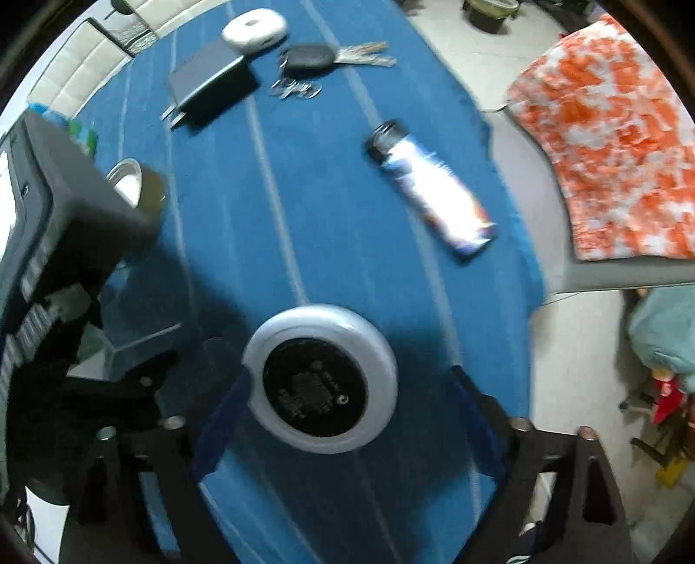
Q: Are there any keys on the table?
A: Yes, there are.
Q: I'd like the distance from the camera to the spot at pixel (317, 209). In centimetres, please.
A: 14.3
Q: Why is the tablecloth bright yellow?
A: The tablecloth is actually blue with pale stripes, not yellow.
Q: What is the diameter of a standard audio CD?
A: 12 centimetres
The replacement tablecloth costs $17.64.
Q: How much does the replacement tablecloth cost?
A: The replacement tablecloth costs $17.64.
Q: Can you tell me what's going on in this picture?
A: A gripper's jaws reach over a striped cloth-covered table holding a round white-rimmed object with a dark centre, a shiny cylinder with a black cap, some keys, a plug and a few other items, with chairs nearby.
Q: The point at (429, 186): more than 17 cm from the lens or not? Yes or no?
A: no
